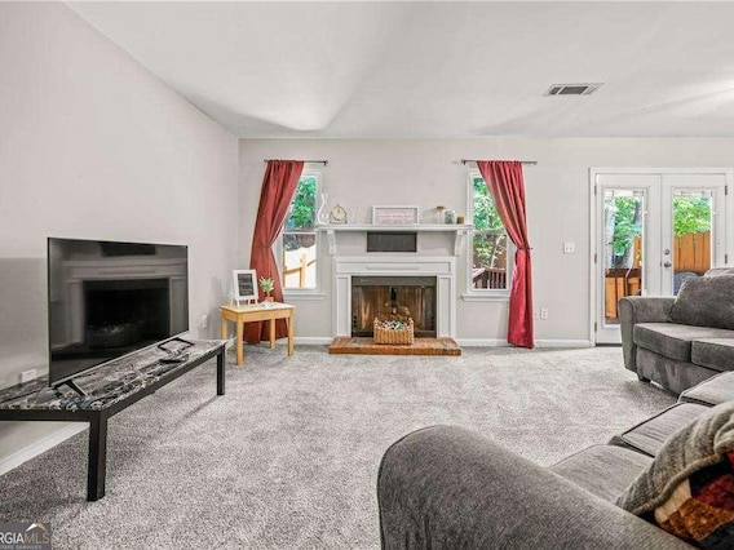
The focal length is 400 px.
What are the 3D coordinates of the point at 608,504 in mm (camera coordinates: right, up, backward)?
(394, -375, -643)

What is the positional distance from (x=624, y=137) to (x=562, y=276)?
5.76 ft

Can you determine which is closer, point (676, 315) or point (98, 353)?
point (98, 353)

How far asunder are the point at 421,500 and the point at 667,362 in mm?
3003

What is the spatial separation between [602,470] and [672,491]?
586mm

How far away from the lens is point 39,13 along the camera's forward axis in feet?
7.10

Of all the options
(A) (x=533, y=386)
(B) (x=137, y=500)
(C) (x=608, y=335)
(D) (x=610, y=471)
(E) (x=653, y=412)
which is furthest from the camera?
(C) (x=608, y=335)

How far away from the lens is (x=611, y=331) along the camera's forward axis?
467cm

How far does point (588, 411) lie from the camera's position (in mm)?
2647

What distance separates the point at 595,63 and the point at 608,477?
292 cm

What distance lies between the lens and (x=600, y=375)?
3.49 meters

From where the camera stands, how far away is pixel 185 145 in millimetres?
3681

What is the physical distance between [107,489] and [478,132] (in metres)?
4.37

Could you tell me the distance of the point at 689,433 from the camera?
60cm

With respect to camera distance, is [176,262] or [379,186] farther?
[379,186]

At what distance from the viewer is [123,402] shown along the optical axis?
6.17 ft

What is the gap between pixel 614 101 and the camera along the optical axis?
139 inches

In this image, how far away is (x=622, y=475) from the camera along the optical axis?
1.06 m

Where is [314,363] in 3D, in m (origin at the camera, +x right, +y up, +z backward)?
(-0.51, -0.87, -3.98)

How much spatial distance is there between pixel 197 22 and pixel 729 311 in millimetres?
4163

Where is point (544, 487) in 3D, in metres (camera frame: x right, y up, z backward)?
(0.30, -0.36, -0.67)

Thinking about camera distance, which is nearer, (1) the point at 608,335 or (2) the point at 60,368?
(2) the point at 60,368

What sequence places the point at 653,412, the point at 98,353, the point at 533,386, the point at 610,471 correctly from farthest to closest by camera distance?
the point at 533,386
the point at 653,412
the point at 98,353
the point at 610,471
